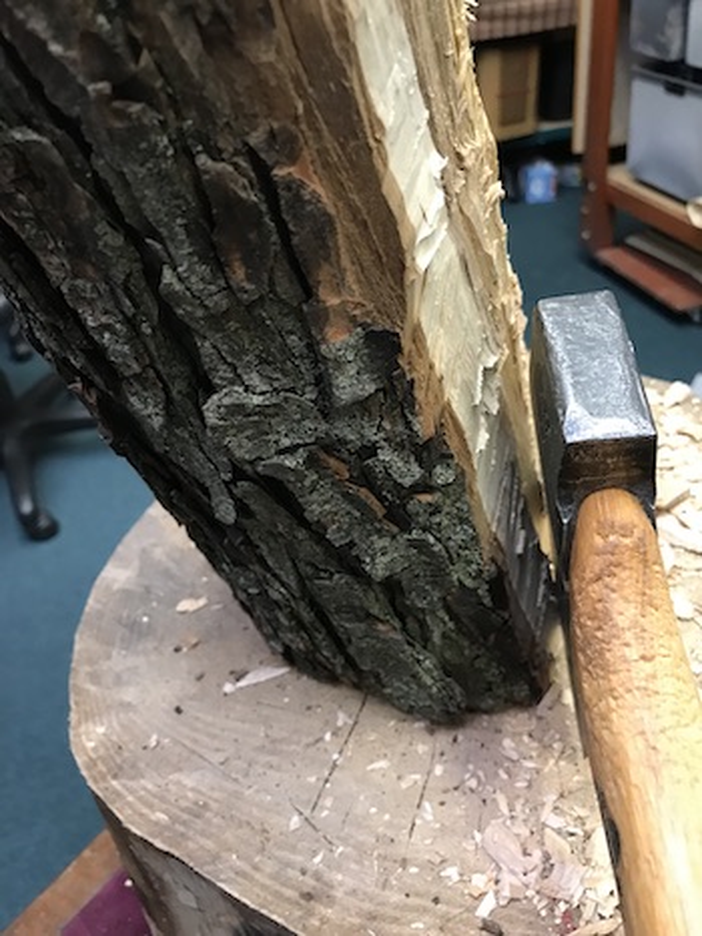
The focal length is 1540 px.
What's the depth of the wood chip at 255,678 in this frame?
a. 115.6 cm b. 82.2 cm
b
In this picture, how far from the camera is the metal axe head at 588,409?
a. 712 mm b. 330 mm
a
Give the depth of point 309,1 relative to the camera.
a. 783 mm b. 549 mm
b
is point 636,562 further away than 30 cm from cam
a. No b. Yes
b
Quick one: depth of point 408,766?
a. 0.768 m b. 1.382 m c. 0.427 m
a
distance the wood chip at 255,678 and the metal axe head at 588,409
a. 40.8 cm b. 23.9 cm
b
